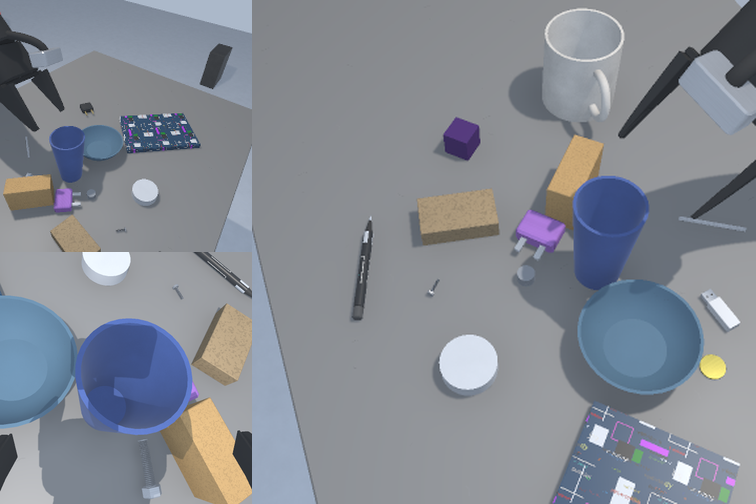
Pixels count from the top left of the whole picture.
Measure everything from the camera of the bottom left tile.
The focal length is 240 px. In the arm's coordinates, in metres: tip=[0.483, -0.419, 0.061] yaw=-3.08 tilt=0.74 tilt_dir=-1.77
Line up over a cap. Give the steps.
Cap: pixel (106, 266)
Where the gripper would land if lowered straight down: (91, 447)
Gap right in the image: about 0.010 m
Gap up in the image: about 0.190 m
Image right, in the arm's axes = (cos(yaw), sin(yaw)) = (cos(-3.08), sin(-3.08)) = (-0.998, -0.062)
Image up, in the arm's axes = (-sin(yaw), cos(yaw)) = (0.062, -0.998)
Move = gap right * image right + gap up * image up = 0.010 * (-0.998, -0.062) + 0.190 * (0.062, -0.998) = (0.002, -0.190) m
New position = tip + move = (0.483, -0.419) + (0.002, -0.190) = (0.485, -0.609) m
Length of the move = sqrt(0.002^2 + (-0.190)^2) = 0.190 m
Already lined up (within 0.02 m)? 0.190 >= 0.02, so no
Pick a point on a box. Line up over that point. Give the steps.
Box: pixel (207, 454)
Where the gripper would land if lowered straight down: (91, 447)
Gap right in the image: about 0.085 m
Gap up in the image: about -0.007 m
Image right, in the arm's axes = (cos(yaw), sin(yaw)) = (cos(-3.08), sin(-3.08)) = (-0.998, -0.062)
Image up, in the arm's axes = (-sin(yaw), cos(yaw)) = (0.062, -0.998)
Move = gap right * image right + gap up * image up = 0.085 * (-0.998, -0.062) + (-0.007) * (0.062, -0.998) = (-0.085, 0.002) m
New position = tip + move = (0.483, -0.419) + (-0.085, 0.002) = (0.398, -0.417) m
Length of the move = sqrt((-0.085)^2 + 0.002^2) = 0.085 m
Already lined up (within 0.02 m)? 0.085 >= 0.02, so no
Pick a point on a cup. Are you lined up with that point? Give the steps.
Cup: pixel (132, 378)
Where the gripper would land if lowered straight down: (91, 447)
Gap right in the image: about 0.029 m
Gap up in the image: about 0.056 m
Image right, in the arm's axes = (cos(yaw), sin(yaw)) = (cos(-3.08), sin(-3.08)) = (-0.998, -0.062)
Image up, in the arm's axes = (-sin(yaw), cos(yaw)) = (0.062, -0.998)
Move = gap right * image right + gap up * image up = 0.029 * (-0.998, -0.062) + 0.056 * (0.062, -0.998) = (-0.025, -0.058) m
New position = tip + move = (0.483, -0.419) + (-0.025, -0.058) = (0.458, -0.477) m
Length of the move = sqrt((-0.025)^2 + (-0.058)^2) = 0.063 m
Lined up (within 0.02 m)? 0.063 >= 0.02, so no
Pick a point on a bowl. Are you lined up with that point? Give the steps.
Bowl: pixel (0, 362)
Where the gripper would land if lowered straight down: (91, 447)
Gap right in the image: about -0.086 m
Gap up in the image: about 0.076 m
Image right, in the arm's axes = (cos(yaw), sin(yaw)) = (cos(-3.08), sin(-3.08)) = (-0.998, -0.062)
Image up, in the arm's axes = (-sin(yaw), cos(yaw)) = (0.062, -0.998)
Move = gap right * image right + gap up * image up = -0.086 * (-0.998, -0.062) + 0.076 * (0.062, -0.998) = (0.091, -0.071) m
New position = tip + move = (0.483, -0.419) + (0.091, -0.071) = (0.574, -0.490) m
Length of the move = sqrt(0.091^2 + (-0.071)^2) = 0.115 m
Lined up (within 0.02 m)? 0.115 >= 0.02, so no
